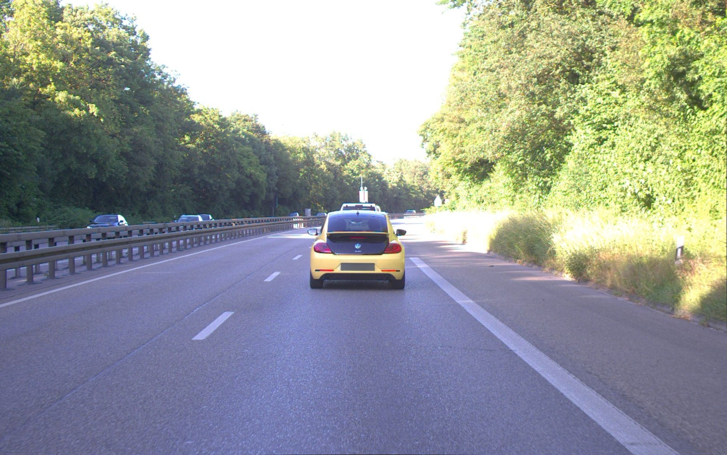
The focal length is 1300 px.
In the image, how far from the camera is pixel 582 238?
28.5 meters

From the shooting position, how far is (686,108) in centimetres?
3104

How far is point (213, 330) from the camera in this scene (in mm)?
15893

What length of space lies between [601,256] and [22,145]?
57590 millimetres

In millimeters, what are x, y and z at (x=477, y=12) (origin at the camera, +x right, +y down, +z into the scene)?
(5306, -9536, 59262)

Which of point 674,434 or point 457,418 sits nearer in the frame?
point 674,434

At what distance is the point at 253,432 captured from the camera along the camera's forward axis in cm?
880

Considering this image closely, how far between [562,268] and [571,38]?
21.4 m

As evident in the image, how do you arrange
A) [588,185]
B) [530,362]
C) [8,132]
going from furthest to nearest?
1. [8,132]
2. [588,185]
3. [530,362]

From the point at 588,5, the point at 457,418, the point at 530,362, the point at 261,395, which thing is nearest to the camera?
the point at 457,418

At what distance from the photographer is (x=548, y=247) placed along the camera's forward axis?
34.2m

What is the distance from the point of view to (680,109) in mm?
34652

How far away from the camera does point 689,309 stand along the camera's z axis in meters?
19.2

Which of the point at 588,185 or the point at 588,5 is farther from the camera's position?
the point at 588,5

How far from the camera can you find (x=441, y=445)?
842cm

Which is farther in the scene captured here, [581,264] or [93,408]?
[581,264]

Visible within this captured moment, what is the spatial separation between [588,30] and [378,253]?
106ft

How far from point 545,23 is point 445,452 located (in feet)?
164

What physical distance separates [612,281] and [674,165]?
930 cm

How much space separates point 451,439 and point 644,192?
27718mm

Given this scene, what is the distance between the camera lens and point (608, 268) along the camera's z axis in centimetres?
2604

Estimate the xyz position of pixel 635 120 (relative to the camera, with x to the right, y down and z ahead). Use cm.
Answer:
(862, -320, 4082)

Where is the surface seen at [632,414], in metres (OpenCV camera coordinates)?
(2.05, 1.43, 9.79)
